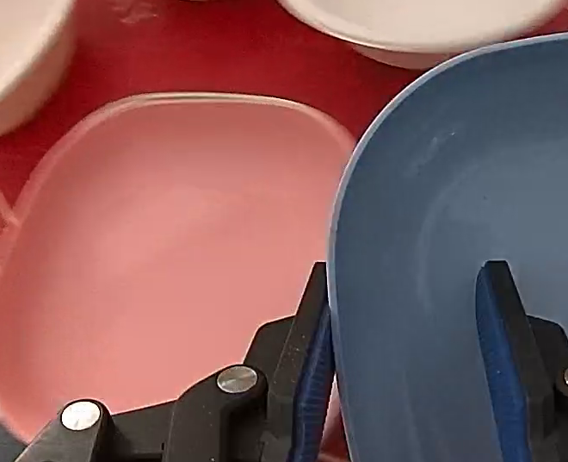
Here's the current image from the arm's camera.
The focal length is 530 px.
(1) Which has the larger depth value, the pink plate seen at (145, 246) or the spot at pixel (38, 23)?
Solution: The spot at pixel (38, 23).
(2) Which has the larger depth value, the spot at pixel (144, 365) or the spot at pixel (478, 396)?
Solution: The spot at pixel (144, 365).
(3) Which has the larger depth value, the spot at pixel (33, 304) or the spot at pixel (515, 92)?
Solution: The spot at pixel (33, 304).
(4) Depth reading at the spot at pixel (237, 269) (inches)?
Solution: 7.8 in.
(5) How far into the scene is the spot at pixel (167, 212), counting from the camera (inches)?
Solution: 8.3 in.
